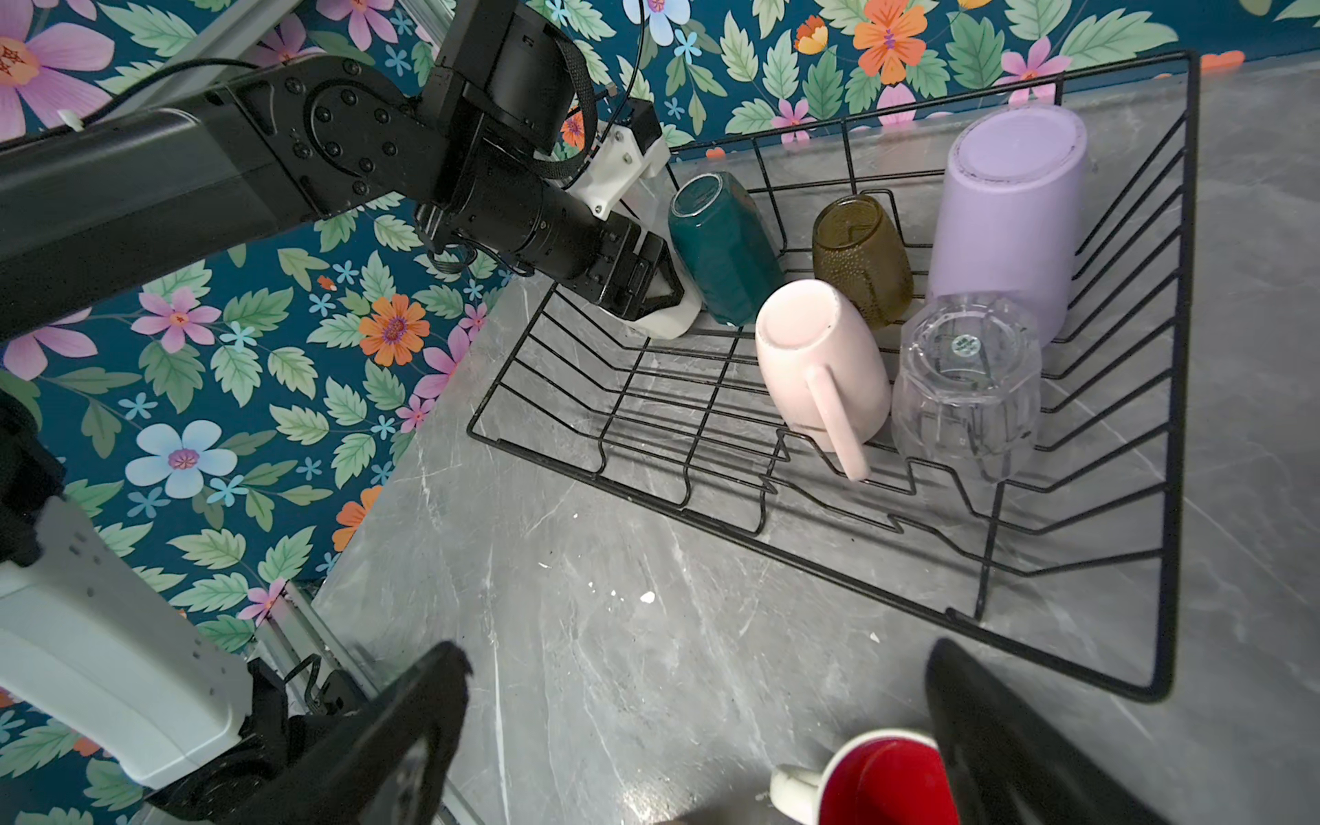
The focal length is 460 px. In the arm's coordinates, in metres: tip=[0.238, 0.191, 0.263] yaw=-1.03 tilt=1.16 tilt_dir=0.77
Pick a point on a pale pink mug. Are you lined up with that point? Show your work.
Pale pink mug: at (818, 353)
Going straight down, the gripper lands at: (887, 724)
Error right in the picture ≈ 0.023 m (measured in the arm's xy plane; from this camera angle, the point appears left of the landing spot)
Error up in the picture ≈ 0.162 m
Picture right, in the arm's axes = (cos(yaw), sin(yaw)) = (cos(-1.03), sin(-1.03)) = (0.515, -0.857)
Picture up, in the arm's axes = (-sin(yaw), cos(yaw)) = (0.857, 0.515)
Move = error right · picture right + error up · picture up = 0.023 · (0.515, -0.857) + 0.162 · (0.857, 0.515) = (0.151, 0.064) m
Target = tip + move = (0.238, 0.191) + (0.151, 0.064) = (0.389, 0.255) m
Length of the move = √(0.151² + 0.064²) = 0.164 m
Lined up (within 0.02 m)? 0.164 ≥ 0.02, so no
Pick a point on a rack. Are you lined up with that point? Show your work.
Rack: at (1033, 562)
Going straight down, the gripper lands at: (887, 724)
Error right in the picture ≈ 0.103 m
Error up in the picture ≈ 0.072 m
Picture right, in the arm's axes = (cos(yaw), sin(yaw)) = (cos(-1.03), sin(-1.03)) = (0.515, -0.857)
Picture up, in the arm's axes = (-sin(yaw), cos(yaw)) = (0.857, 0.515)
Move = error right · picture right + error up · picture up = 0.103 · (0.515, -0.857) + 0.072 · (0.857, 0.515) = (0.115, -0.051) m
Target = tip + move = (0.238, 0.191) + (0.115, -0.051) = (0.353, 0.140) m
Length of the move = √(0.115² + (-0.051)²) = 0.126 m
Lined up (within 0.02 m)? 0.126 ≥ 0.02, so no
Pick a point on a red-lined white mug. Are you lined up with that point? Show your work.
Red-lined white mug: at (882, 783)
Going straight down, the gripper lands at: (887, 724)
Error right in the picture ≈ -0.007 m
Error up in the picture ≈ -0.026 m
Picture right, in the arm's axes = (cos(yaw), sin(yaw)) = (cos(-1.03), sin(-1.03)) = (0.515, -0.857)
Picture up, in the arm's axes = (-sin(yaw), cos(yaw)) = (0.857, 0.515)
Move = error right · picture right + error up · picture up = -0.007 · (0.515, -0.857) + (-0.026) · (0.857, 0.515) = (-0.026, -0.007) m
Target = tip + move = (0.238, 0.191) + (-0.026, -0.007) = (0.212, 0.184) m
Length of the move = √((-0.026)² + (-0.007)²) = 0.027 m
Lined up (within 0.02 m)? 0.027 ≥ 0.02, so no
